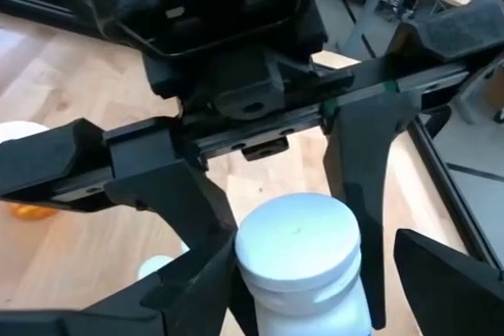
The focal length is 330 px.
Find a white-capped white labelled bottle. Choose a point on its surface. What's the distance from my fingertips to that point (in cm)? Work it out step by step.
Where the fingertips would meet: at (314, 242), depth ≈ 10.9 cm
White-capped white labelled bottle: at (297, 239), depth ≈ 9.9 cm
Forward = object depth - fingertip depth = 9.9 - 10.9 = -1.0 cm
Right of the fingertips ≈ -0.6 cm
Down from the fingertips ≈ -0.3 cm
Total distance = √(forward² + right² + down²) = √((-1.0)² + (-0.6)² + (-0.3)²) = 1.2 cm
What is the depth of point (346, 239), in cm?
9.6
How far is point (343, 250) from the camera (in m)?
0.093
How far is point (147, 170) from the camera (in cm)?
10.4
